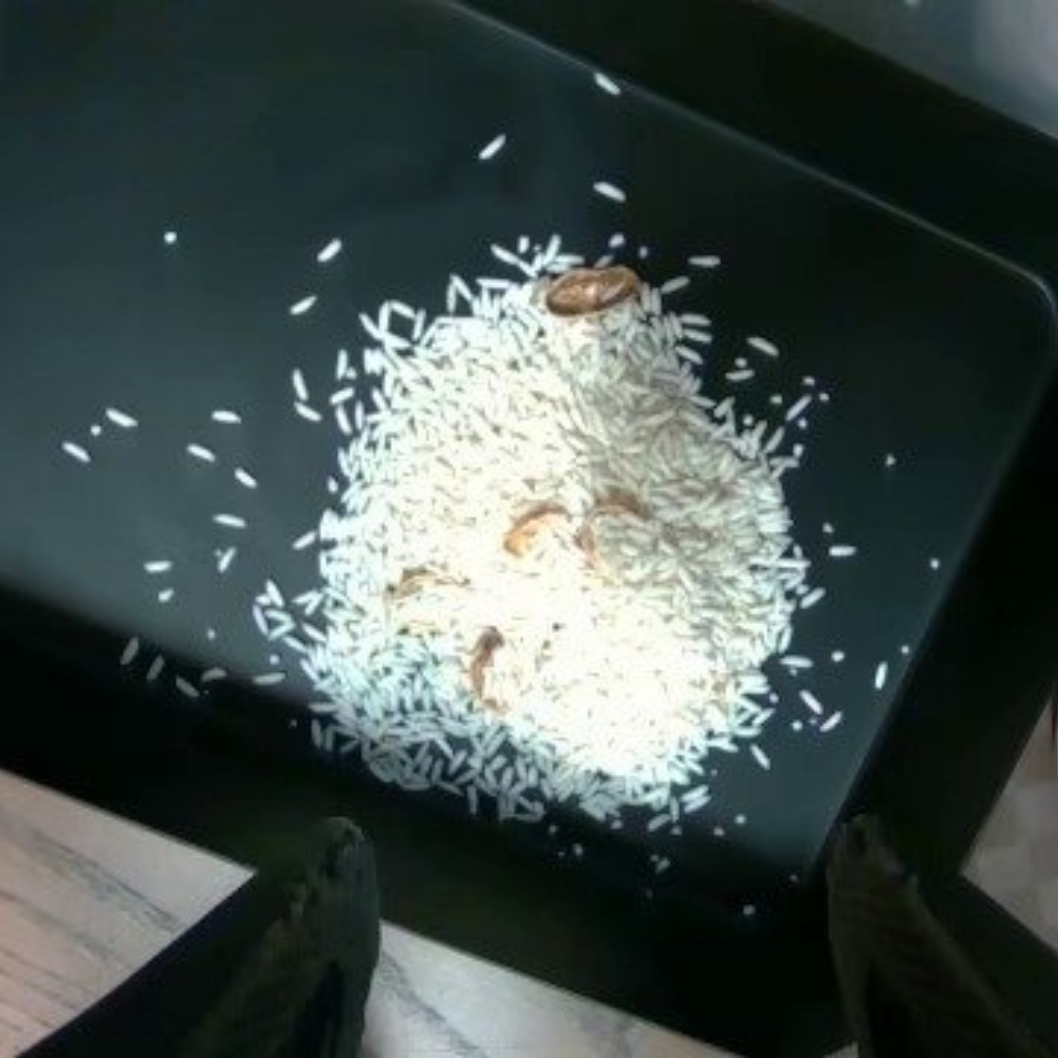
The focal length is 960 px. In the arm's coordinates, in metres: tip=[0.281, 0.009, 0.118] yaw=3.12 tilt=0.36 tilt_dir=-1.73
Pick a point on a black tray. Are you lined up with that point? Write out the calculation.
Black tray: at (1009, 277)
Where the gripper would land: (562, 627)
Error right in the image ≈ 0.099 m
Error up in the image ≈ 0.080 m
Image right, in the arm's axes = (cos(yaw), sin(yaw)) = (cos(3.12), sin(3.12)) = (-1.000, 0.022)
Image up, in the arm's axes = (-sin(yaw), cos(yaw)) = (-0.022, -1.000)
Move = error right × image right + error up × image up = 0.099 × (-1.000, 0.022) + 0.080 × (-0.022, -1.000) = (-0.101, -0.078) m
Target = tip + move = (0.281, 0.009) + (-0.101, -0.078) = (0.180, -0.069) m
Distance to move = √((-0.101)² + (-0.078)²) = 0.128 m
Lined up (within 0.02 m)? 0.128 ≥ 0.02, so no
